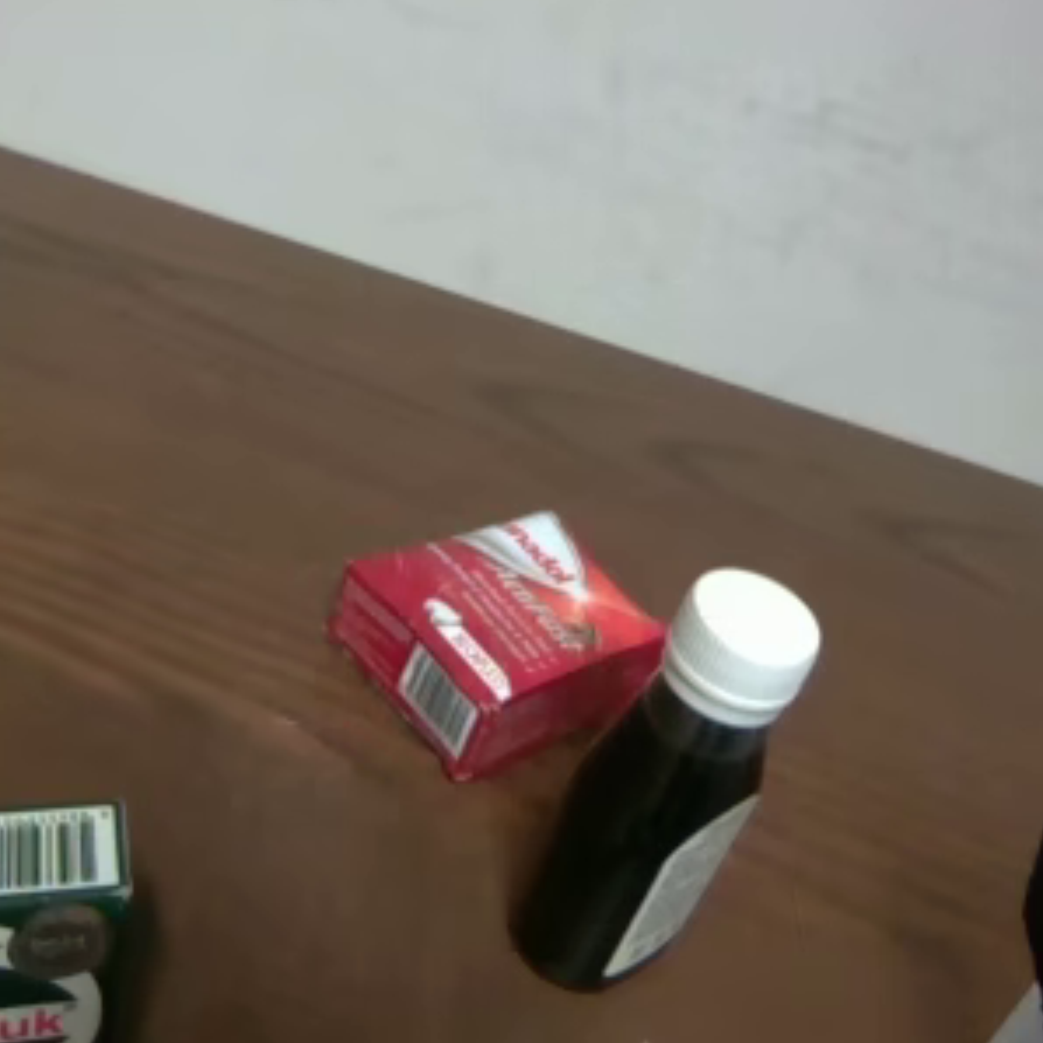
Q: Held up at the same distance, which would hide a larger area of the wall behind it, the red box at pixel [491, 631] or the white cap at pixel [747, 635]? Answer in JSON.
A: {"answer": "the red box"}
Q: Would a sticker reading 'bigger of the pair' be misplaced if it went on the red box at pixel [491, 631] rather than the white cap at pixel [747, 635]? Answer in JSON.
A: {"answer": "no"}
Q: Rotate this image 180 degrees: would the white cap at pixel [747, 635] then appear lower than the bottle at pixel [659, 796]? Answer in JSON.
A: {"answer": "yes"}
Q: If this photo were mirrored side-to-side, on which side of centre would the white cap at pixel [747, 635] be: right or left? Answer in JSON.
A: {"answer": "left"}
